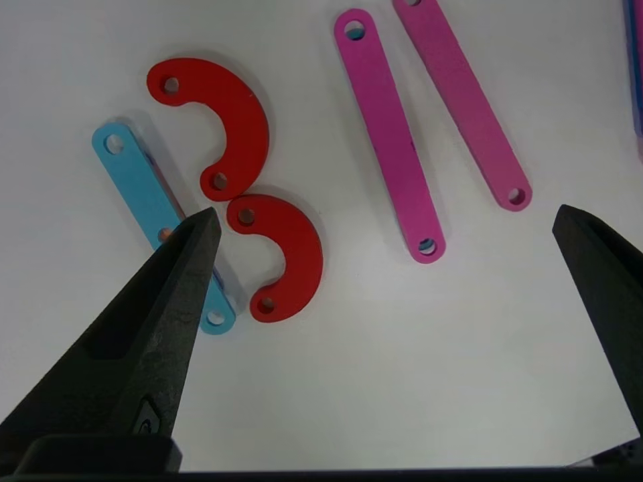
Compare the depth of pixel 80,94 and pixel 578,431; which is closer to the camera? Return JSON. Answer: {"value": "pixel 80,94"}
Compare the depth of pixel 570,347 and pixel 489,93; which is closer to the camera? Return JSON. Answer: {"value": "pixel 489,93"}
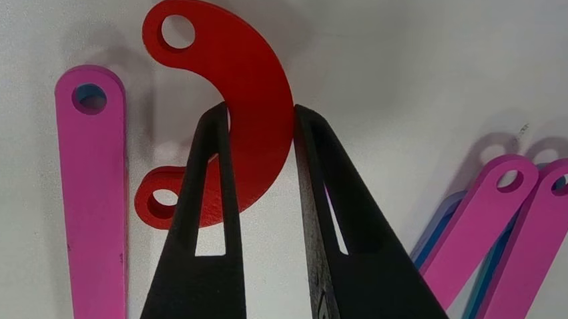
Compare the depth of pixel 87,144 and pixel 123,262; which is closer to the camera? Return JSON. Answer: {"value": "pixel 87,144"}
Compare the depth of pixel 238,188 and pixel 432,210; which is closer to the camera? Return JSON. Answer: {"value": "pixel 238,188"}
